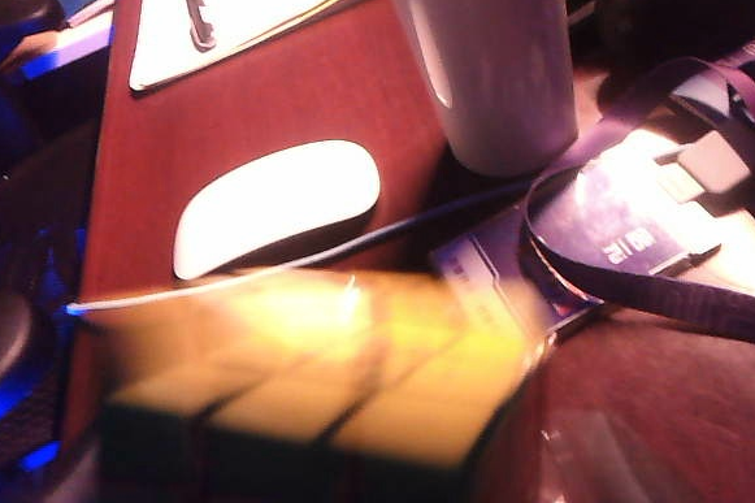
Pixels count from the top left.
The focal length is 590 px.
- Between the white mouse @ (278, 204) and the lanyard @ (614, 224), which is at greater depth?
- The white mouse.
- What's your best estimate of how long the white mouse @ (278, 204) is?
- 0.114 m.
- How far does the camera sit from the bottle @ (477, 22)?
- 0.215 m.
